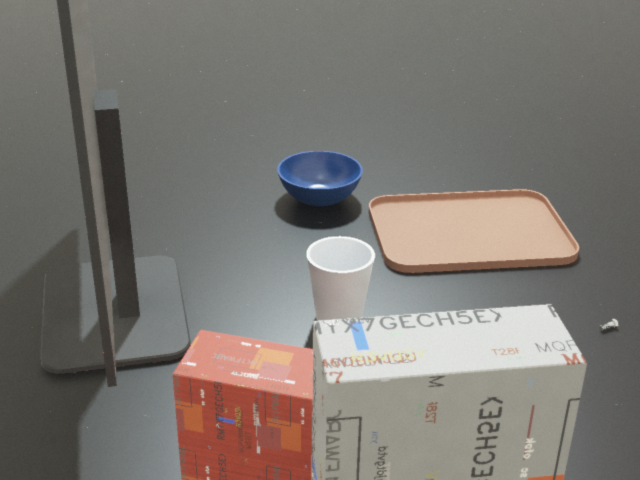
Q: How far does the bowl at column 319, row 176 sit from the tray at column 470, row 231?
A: ~0.26 m
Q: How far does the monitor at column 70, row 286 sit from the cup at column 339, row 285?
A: ~0.35 m
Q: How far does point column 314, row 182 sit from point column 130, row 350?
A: ~0.48 m
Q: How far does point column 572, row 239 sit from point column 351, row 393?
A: ~0.84 m
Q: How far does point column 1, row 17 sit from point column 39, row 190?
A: ~0.89 m
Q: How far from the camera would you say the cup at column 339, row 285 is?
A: ~1.08 m
